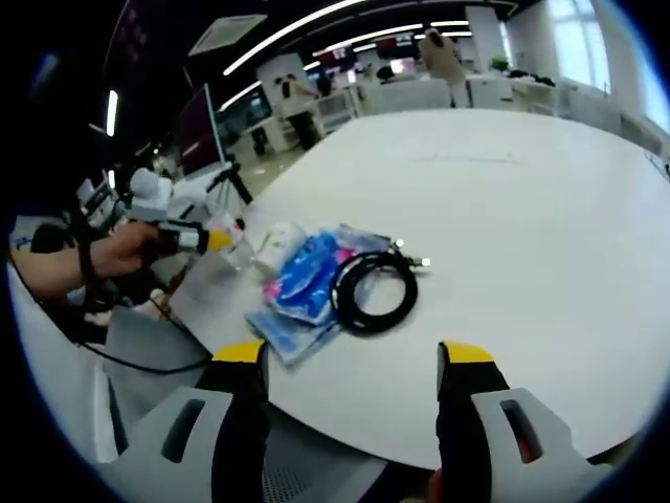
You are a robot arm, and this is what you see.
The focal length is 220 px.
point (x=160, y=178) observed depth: 22.9 centimeters
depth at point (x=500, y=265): 23.4 centimeters
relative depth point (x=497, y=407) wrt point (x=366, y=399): -13.5 centimeters
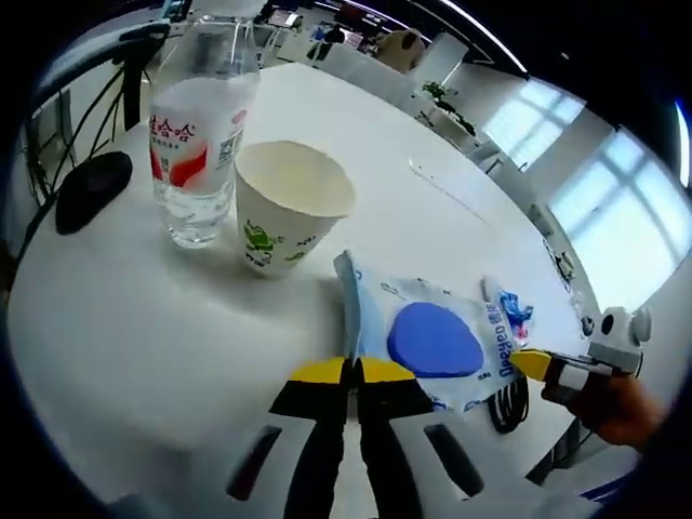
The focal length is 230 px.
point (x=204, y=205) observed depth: 11.3 centimeters
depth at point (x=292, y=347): 14.4 centimeters
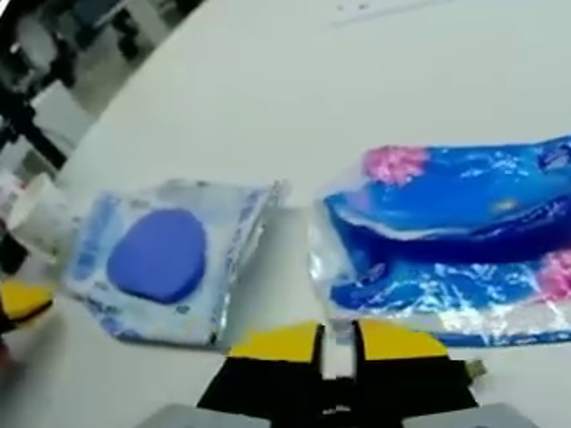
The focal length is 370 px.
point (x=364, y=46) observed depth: 31.1 centimeters
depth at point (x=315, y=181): 23.8 centimeters
